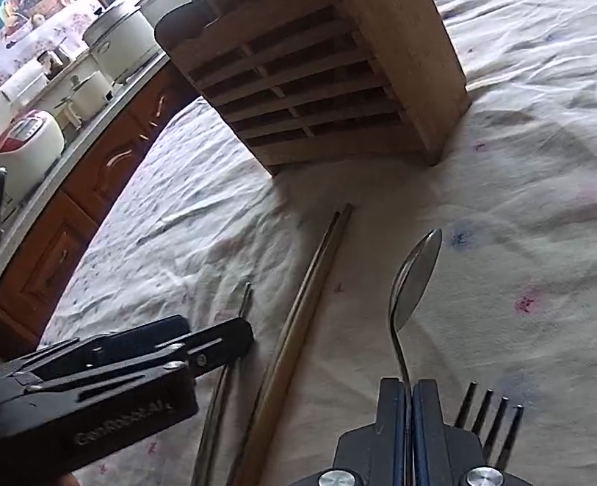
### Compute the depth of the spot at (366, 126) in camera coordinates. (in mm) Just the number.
231

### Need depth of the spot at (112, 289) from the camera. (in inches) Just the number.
14.8

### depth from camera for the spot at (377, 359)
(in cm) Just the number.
16.3

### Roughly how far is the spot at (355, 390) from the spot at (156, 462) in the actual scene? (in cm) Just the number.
11.7

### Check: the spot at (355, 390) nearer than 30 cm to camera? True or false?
True

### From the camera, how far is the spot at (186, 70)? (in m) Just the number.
0.273

